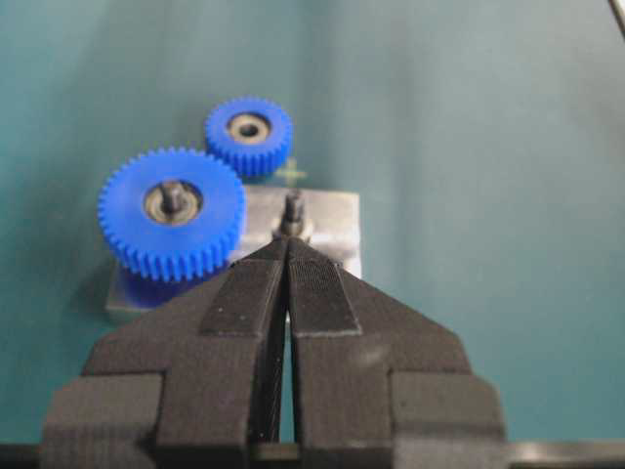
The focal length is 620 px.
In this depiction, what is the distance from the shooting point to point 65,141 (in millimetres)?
454

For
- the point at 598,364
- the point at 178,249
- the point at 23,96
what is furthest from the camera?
the point at 23,96

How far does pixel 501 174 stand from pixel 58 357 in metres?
0.327

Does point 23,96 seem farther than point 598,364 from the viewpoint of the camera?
Yes

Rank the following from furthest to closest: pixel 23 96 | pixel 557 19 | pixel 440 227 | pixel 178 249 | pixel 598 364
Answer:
pixel 557 19 → pixel 23 96 → pixel 440 227 → pixel 598 364 → pixel 178 249

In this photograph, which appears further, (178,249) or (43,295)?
(43,295)

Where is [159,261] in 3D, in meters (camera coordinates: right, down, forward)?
(-0.074, 0.016, 0.327)

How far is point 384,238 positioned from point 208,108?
17.4 centimetres

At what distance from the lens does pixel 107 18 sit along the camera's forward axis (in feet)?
1.768

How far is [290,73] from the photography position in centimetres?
51.2

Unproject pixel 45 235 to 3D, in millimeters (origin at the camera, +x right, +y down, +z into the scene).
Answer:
(-167, 3, 404)

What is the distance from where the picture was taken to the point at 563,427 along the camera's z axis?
35.1cm

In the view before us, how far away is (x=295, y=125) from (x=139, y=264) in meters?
0.196

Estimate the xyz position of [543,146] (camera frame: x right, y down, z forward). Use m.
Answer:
(0.188, -0.066, 0.481)

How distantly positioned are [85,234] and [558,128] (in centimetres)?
36.6

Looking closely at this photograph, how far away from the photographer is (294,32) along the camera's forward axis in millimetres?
543

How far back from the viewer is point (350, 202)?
0.411 meters

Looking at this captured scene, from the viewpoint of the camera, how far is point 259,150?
436 mm

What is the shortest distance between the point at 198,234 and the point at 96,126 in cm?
18.1

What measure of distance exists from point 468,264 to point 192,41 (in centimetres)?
29.7

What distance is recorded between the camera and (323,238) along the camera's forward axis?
39.1 centimetres

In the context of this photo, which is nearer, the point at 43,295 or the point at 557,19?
the point at 43,295

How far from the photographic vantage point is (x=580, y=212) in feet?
1.454
